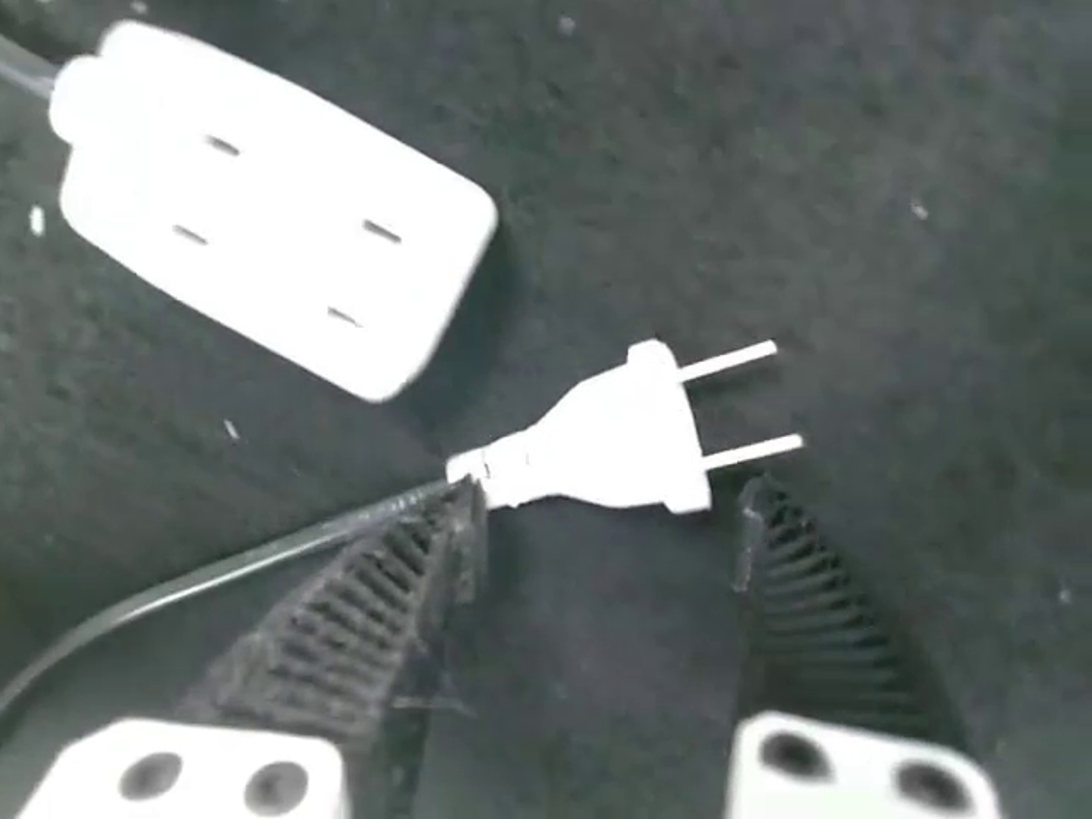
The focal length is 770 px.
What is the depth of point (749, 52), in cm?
10.0
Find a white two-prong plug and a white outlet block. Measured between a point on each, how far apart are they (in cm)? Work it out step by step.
White two-prong plug: pixel (598, 442), depth: about 11.4 cm
White outlet block: pixel (273, 205), depth: about 10.6 cm
Gap across the image: about 5.6 cm
Depth gap = 11.4 - 10.6 = 0.8 cm
Distance = sqrt(gap across the image^2 + depth gap^2) = sqrt(5.6^2 + 0.8^2) = 5.7 cm
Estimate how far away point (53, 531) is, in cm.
13.1
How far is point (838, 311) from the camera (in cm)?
10.8
